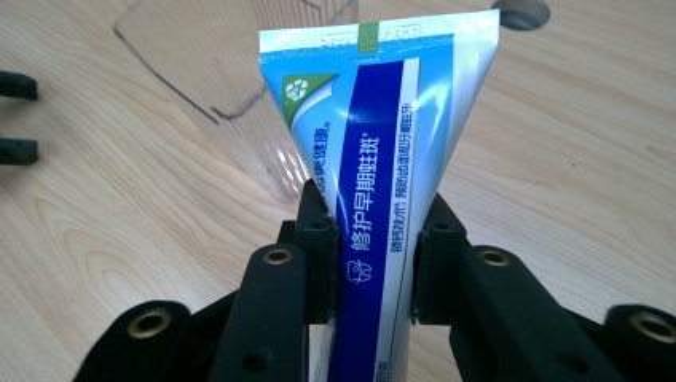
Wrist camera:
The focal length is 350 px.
range to the spot at pixel column 29, row 164: 28.9 cm
real distance the spot at pixel column 375, row 339 to the spot at pixel column 249, row 199: 18.7 cm
the spot at pixel column 338, row 121 range from camera: 8.1 cm
the spot at pixel column 525, row 285 depth (from camera): 6.4 cm
the spot at pixel column 241, row 295 vs the spot at pixel column 375, row 339 closest: The spot at pixel column 241, row 295
3D distance between the spot at pixel column 29, row 164 and the spot at pixel column 525, row 285: 37.2 cm
the spot at pixel column 346, row 45 observed depth: 8.3 cm
